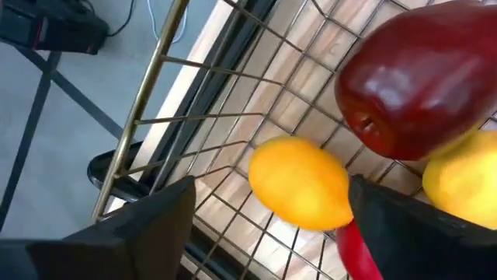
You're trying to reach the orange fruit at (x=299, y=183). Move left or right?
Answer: right
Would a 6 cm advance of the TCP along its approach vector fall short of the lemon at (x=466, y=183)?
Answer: no
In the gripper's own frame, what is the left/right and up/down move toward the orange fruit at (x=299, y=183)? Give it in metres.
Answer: right by 0.020 m; down by 0.023 m
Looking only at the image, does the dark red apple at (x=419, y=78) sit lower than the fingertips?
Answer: no
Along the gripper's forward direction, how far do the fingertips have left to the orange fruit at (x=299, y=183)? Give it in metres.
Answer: 0.045 m
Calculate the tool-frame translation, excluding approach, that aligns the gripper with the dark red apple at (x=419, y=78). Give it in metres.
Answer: right by 0.066 m; up by 0.044 m
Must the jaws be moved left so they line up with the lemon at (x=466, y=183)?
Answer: no
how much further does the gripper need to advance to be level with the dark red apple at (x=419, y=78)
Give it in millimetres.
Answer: 19 mm
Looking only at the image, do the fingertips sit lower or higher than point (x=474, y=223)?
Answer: higher
